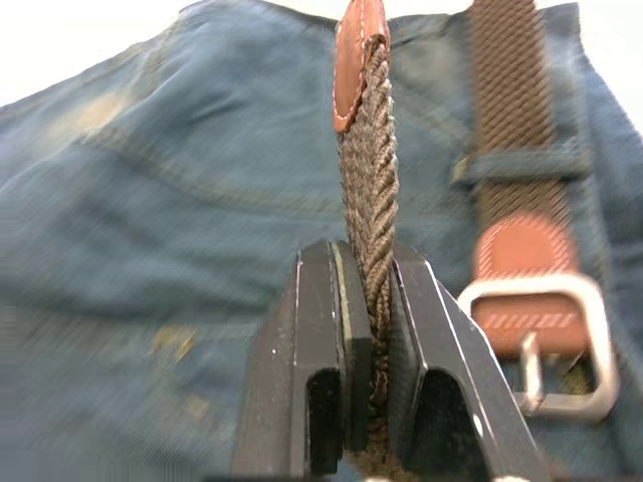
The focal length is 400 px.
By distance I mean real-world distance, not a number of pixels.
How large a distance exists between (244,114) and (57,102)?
0.519 ft

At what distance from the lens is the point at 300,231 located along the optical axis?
0.191m

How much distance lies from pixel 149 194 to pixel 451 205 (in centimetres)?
14.5

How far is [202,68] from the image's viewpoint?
0.767ft

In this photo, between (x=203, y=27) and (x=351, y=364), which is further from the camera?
(x=203, y=27)

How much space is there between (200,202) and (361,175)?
14.4cm

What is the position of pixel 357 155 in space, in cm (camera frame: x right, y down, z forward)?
(0.7, -1.6, 7.7)

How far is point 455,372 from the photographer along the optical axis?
0.055m

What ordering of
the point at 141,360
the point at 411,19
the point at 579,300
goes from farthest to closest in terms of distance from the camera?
1. the point at 411,19
2. the point at 141,360
3. the point at 579,300

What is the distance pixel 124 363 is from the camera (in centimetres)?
17.1

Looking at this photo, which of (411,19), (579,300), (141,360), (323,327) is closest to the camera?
(323,327)

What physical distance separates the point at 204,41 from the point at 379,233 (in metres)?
0.227

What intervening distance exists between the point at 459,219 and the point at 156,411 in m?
0.144

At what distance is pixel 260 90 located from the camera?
0.238m

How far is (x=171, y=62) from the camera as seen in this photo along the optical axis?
24.3 centimetres

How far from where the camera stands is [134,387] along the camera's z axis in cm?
16.5

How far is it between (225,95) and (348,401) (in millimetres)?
211

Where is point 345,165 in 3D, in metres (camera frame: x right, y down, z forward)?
(0.006, -0.016, 0.087)

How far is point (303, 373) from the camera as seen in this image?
5.5cm

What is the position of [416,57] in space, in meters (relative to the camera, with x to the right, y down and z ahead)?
(0.055, -0.102, 0.223)

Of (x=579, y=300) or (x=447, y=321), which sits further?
(x=579, y=300)

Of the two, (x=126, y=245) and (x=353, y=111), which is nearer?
(x=353, y=111)

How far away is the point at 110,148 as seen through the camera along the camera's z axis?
0.200 metres
